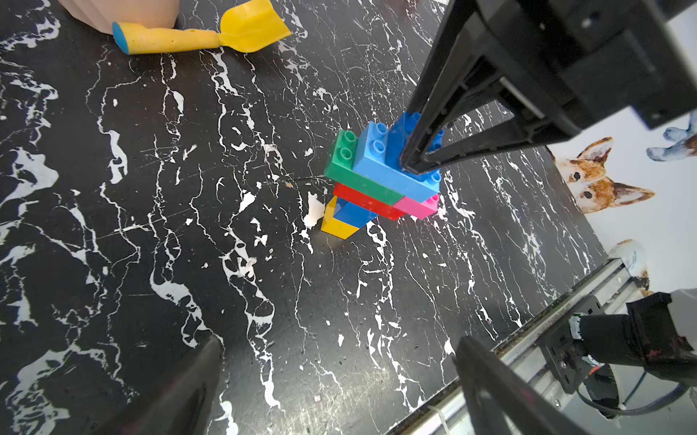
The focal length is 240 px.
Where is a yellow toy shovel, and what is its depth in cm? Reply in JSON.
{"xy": [252, 26], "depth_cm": 33.1}
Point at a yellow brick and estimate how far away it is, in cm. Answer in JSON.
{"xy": [335, 227], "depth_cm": 26.3}
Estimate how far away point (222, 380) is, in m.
0.195
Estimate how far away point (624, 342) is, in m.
0.323
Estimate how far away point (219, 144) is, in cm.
26.4
